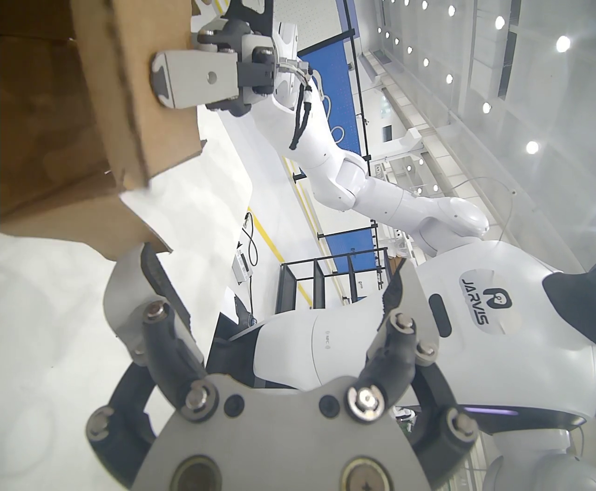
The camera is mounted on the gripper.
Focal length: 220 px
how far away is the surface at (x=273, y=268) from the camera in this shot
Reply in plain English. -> Looking through the camera, the surface at (x=273, y=268) is about 2.27 metres away.
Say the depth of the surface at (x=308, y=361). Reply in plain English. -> The surface at (x=308, y=361) sits 0.48 metres from the camera.
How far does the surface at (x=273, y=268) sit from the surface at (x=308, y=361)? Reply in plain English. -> The surface at (x=308, y=361) and the surface at (x=273, y=268) are 1.80 metres apart.
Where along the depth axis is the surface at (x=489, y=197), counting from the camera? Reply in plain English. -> From where the picture was taken, the surface at (x=489, y=197) is about 3.93 metres away.
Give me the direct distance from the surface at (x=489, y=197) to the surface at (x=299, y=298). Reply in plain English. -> distance from the surface at (x=489, y=197) to the surface at (x=299, y=298) is roughly 4.10 metres
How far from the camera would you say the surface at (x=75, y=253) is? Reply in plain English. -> The z-distance from the camera to the surface at (x=75, y=253) is 0.23 metres.
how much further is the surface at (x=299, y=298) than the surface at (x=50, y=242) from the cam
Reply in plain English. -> The distance from the camera to the surface at (x=299, y=298) minus the distance to the surface at (x=50, y=242) comes out to 2.58 metres.
